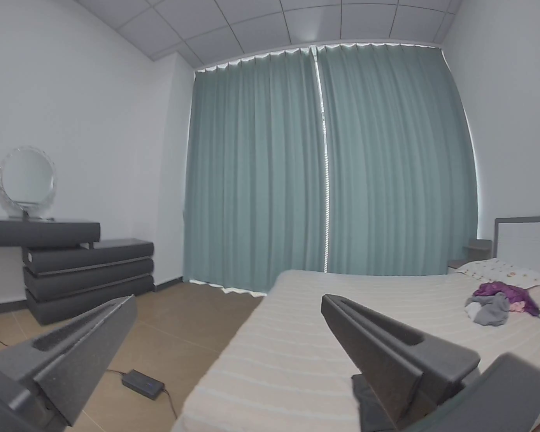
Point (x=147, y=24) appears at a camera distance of 1.34 m.
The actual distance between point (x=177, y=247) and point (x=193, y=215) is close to 0.43 m.
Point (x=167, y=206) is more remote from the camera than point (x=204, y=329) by 0.67 m.
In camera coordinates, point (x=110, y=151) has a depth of 1.59 m.
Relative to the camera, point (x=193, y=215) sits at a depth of 2.31 m.
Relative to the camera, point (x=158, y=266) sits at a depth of 1.92 m.
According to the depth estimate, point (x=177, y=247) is 2.22 m from the camera.
